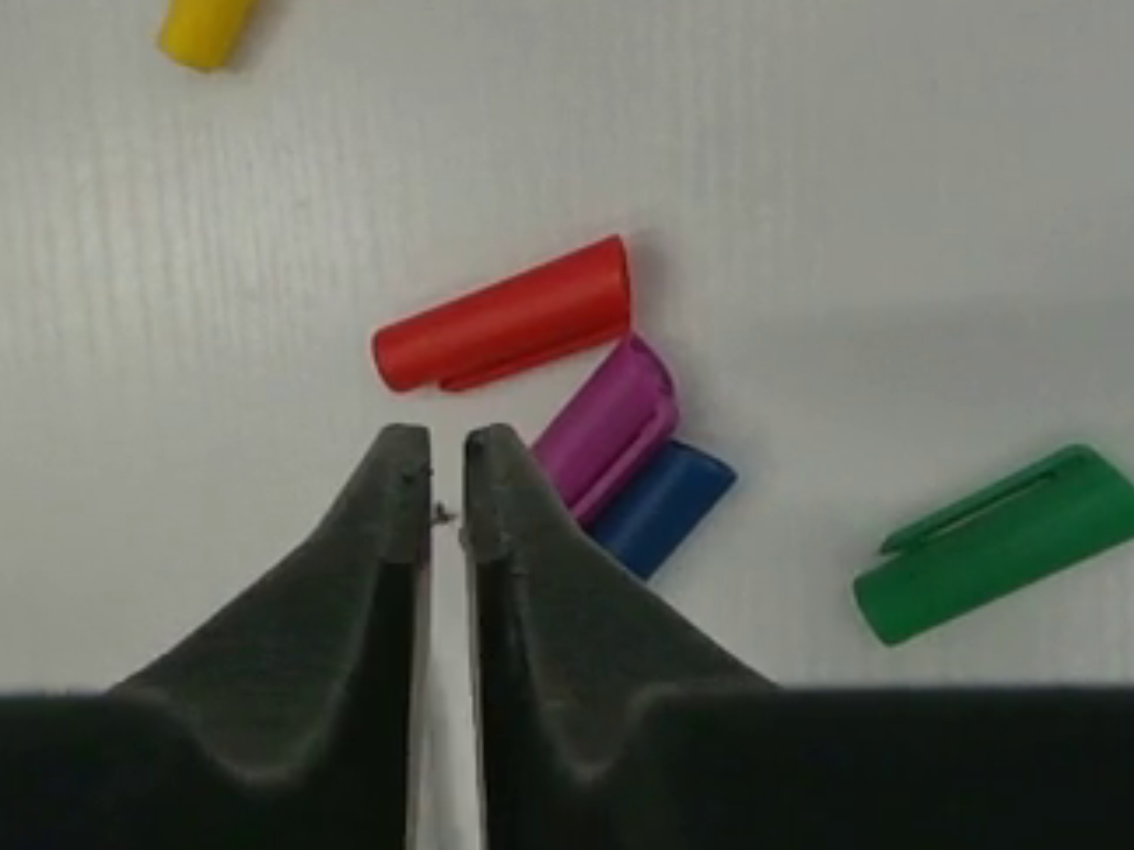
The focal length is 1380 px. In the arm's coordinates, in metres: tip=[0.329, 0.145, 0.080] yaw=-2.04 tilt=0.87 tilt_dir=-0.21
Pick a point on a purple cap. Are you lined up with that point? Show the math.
Purple cap: at (617, 421)
Going straight down, the gripper lands at: (568, 391)
Gap right in the image ~ 0.008 m
Gap up in the image ~ -0.004 m
Image right, in the arm's axes = (cos(yaw), sin(yaw)) = (cos(-2.04), sin(-2.04)) = (-0.452, -0.892)
Image up, in the arm's axes = (-sin(yaw), cos(yaw)) = (0.892, -0.452)
Move = gap right * image right + gap up * image up = 0.008 * (-0.452, -0.892) + (-0.004) * (0.892, -0.452) = (-0.007, -0.005) m
Target = tip + move = (0.329, 0.145) + (-0.007, -0.005) = (0.322, 0.140) m
Distance to move = sqrt((-0.007)**2 + (-0.005)**2) = 0.009 m
Lined up (within 0.02 m)? 0.009 < 0.02, so yes
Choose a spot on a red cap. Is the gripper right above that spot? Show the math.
Red cap: at (554, 309)
Going straight down, the gripper lands at: (568, 391)
Gap right in the image ~ -0.002 m
Gap up in the image ~ 0.013 m
Image right, in the arm's axes = (cos(yaw), sin(yaw)) = (cos(-2.04), sin(-2.04)) = (-0.452, -0.892)
Image up, in the arm's axes = (-sin(yaw), cos(yaw)) = (0.892, -0.452)
Move = gap right * image right + gap up * image up = -0.002 * (-0.452, -0.892) + 0.013 * (0.892, -0.452) = (0.013, -0.004) m
Target = tip + move = (0.329, 0.145) + (0.013, -0.004) = (0.342, 0.141) m
Distance to move = sqrt(0.013**2 + (-0.004)**2) = 0.014 m
Lined up (within 0.02 m)? 0.014 < 0.02, so yes
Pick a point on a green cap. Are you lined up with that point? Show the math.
Green cap: at (1069, 508)
Going straight down, the gripper lands at: (568, 391)
Gap right in the image ~ 0.070 m
Gap up in the image ~ -0.014 m
Image right, in the arm's axes = (cos(yaw), sin(yaw)) = (cos(-2.04), sin(-2.04)) = (-0.452, -0.892)
Image up, in the arm's axes = (-sin(yaw), cos(yaw)) = (0.892, -0.452)
Move = gap right * image right + gap up * image up = 0.070 * (-0.452, -0.892) + (-0.014) * (0.892, -0.452) = (-0.044, -0.056) m
Target = tip + move = (0.329, 0.145) + (-0.044, -0.056) = (0.285, 0.089) m
Distance to move = sqrt((-0.044)**2 + (-0.056)**2) = 0.071 m
Lined up (within 0.02 m)? 0.071 >= 0.02, so no
